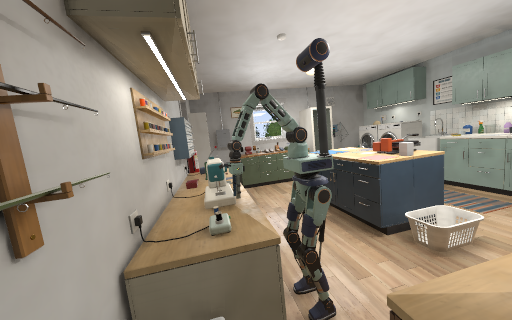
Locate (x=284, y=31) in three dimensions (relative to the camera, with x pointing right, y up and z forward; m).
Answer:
(0.342, 1.541, 2.373)

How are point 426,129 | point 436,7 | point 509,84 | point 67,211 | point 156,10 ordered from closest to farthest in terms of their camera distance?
point 67,211 → point 156,10 → point 436,7 → point 509,84 → point 426,129

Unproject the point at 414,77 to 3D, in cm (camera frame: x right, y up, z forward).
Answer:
(331.8, 172.7, 414.2)

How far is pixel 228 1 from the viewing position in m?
1.755

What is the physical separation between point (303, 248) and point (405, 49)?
3978 mm

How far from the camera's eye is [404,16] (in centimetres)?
232.0

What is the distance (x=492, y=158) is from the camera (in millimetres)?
2930

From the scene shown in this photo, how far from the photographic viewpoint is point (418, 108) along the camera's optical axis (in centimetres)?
444.6

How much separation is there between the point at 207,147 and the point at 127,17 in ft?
11.838

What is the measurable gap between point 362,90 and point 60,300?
700.9cm

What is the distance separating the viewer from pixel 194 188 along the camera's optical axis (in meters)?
1.900

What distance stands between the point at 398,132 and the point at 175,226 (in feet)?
15.957

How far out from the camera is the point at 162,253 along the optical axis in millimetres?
806

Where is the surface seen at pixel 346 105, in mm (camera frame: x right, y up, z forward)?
(2680, 1614, 5860)

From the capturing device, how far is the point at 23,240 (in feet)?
1.220

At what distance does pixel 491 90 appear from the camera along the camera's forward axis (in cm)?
304.8

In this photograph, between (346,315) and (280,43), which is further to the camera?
(280,43)

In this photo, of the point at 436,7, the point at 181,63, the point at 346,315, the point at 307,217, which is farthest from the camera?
the point at 436,7

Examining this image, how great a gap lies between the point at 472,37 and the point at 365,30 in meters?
2.167

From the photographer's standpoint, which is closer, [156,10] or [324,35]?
[156,10]

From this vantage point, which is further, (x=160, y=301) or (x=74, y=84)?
(x=160, y=301)

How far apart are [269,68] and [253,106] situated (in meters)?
2.862

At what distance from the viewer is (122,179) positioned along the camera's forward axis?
840 mm
